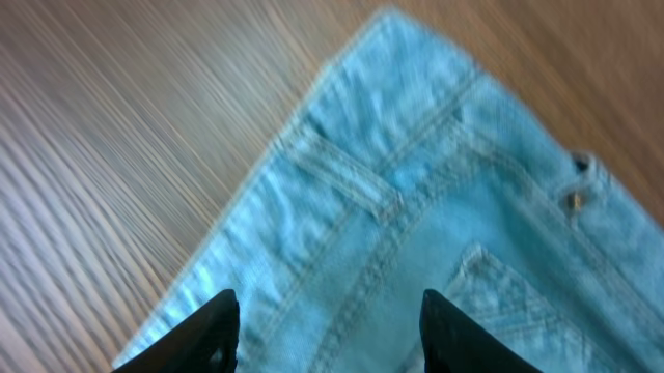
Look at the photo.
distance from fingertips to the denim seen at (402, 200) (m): 0.10
